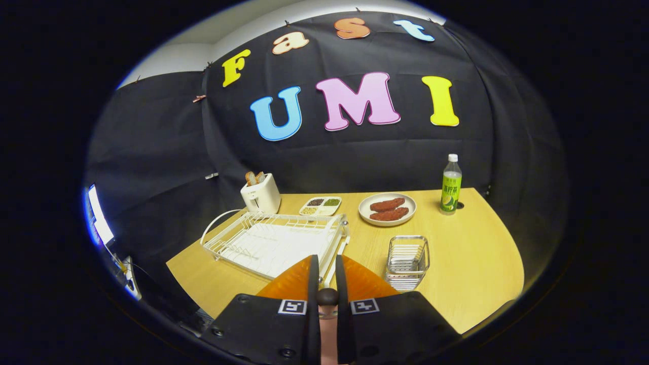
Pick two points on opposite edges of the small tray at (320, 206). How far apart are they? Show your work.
True size ≈ 15.0 cm
Edges: (302, 206), (339, 206)
Size in pixels = 339 − 302 = 37 px
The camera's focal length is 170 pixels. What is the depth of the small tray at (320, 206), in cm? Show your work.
Distance = focal length × true size / size in pixels = 170 × 15.0 / 37 = 68.9 cm
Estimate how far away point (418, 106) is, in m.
0.552
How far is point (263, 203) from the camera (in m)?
0.622
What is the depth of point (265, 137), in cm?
79.6
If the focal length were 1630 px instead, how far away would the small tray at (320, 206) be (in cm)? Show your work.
Distance = focal length × true size / size in pixels = 1630 × 15.0 / 37 = 660.8 cm
